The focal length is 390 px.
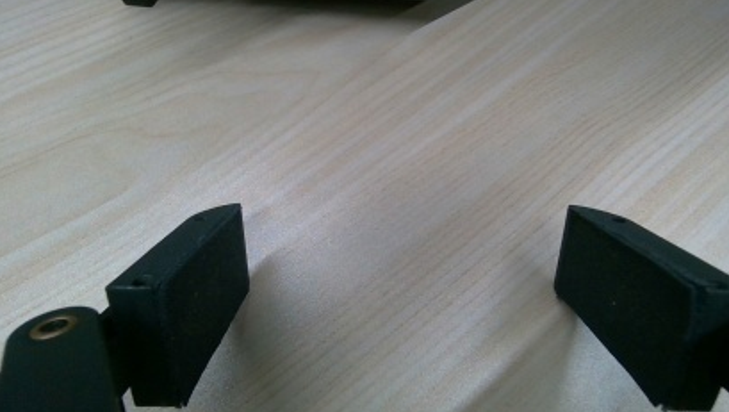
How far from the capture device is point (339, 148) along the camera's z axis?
152mm

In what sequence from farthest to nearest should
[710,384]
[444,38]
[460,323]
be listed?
1. [444,38]
2. [460,323]
3. [710,384]

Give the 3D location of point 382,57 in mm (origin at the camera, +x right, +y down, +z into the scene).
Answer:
(8, -67, 176)

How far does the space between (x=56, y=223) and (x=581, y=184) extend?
190mm

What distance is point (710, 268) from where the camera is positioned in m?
0.064

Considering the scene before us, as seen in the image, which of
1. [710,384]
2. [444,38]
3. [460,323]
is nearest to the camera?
[710,384]

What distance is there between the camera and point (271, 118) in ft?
0.525

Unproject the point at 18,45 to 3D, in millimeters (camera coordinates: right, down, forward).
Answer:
(-165, -77, 185)

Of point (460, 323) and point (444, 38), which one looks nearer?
point (460, 323)

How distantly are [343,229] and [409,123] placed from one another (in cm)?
5.4

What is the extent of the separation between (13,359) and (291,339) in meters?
0.070

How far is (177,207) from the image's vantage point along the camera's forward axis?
14.0cm

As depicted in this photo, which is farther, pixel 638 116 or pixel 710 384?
pixel 638 116

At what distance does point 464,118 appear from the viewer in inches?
6.21

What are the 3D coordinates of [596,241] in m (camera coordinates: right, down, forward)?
(0.050, 0.008, 0.083)

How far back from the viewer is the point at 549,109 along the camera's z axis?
0.158m

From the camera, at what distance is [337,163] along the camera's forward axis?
0.148 metres

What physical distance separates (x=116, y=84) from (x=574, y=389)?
209mm

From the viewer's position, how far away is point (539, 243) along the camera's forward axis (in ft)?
0.424

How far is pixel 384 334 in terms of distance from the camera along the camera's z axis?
0.116 metres

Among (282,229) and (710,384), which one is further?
(282,229)

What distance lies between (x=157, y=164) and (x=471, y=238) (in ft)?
0.395

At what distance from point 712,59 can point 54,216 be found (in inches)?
10.92
